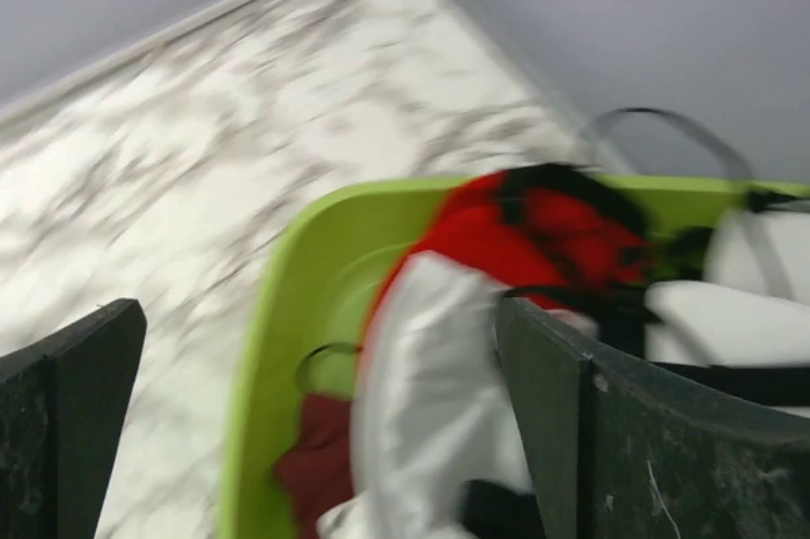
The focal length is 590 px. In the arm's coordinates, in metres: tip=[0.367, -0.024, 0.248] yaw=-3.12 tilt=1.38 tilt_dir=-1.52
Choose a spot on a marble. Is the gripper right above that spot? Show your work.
Marble: at (130, 199)
Going straight down, the gripper lands at: (375, 417)
Offset right in the image ~ -0.198 m
Offset up in the image ~ 0.194 m
Image right, in the arm's axes = (cos(yaw), sin(yaw)) = (cos(-3.12), sin(-3.12)) = (-1.000, -0.022)
Image up, in the arm's axes = (-sin(yaw), cos(yaw)) = (0.022, -1.000)
Move = offset right * image right + offset up * image up = -0.198 * (-1.000, -0.022) + 0.194 * (0.022, -1.000) = (0.202, -0.190) m
Goal = tip + move = (0.367, -0.024) + (0.202, -0.190) = (0.569, -0.214) m
Length of the move = sqrt(0.202**2 + (-0.190)**2) = 0.277 m
Lined up (within 0.02 m)? 0.277 >= 0.02, so no
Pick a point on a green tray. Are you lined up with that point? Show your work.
Green tray: at (357, 227)
Going straight down, the gripper lands at: (375, 417)
Offset right in the image ~ -0.011 m
Offset up in the image ~ 0.121 m
Image right, in the arm's axes = (cos(yaw), sin(yaw)) = (cos(-3.12), sin(-3.12)) = (-1.000, -0.022)
Image up, in the arm's axes = (-sin(yaw), cos(yaw)) = (0.022, -1.000)
Move = offset right * image right + offset up * image up = -0.011 * (-1.000, -0.022) + 0.121 * (0.022, -1.000) = (0.014, -0.121) m
Goal = tip + move = (0.367, -0.024) + (0.014, -0.121) = (0.381, -0.145) m
Length of the move = sqrt(0.014**2 + (-0.121)**2) = 0.122 m
Lined up (within 0.02 m)? 0.122 >= 0.02, so no
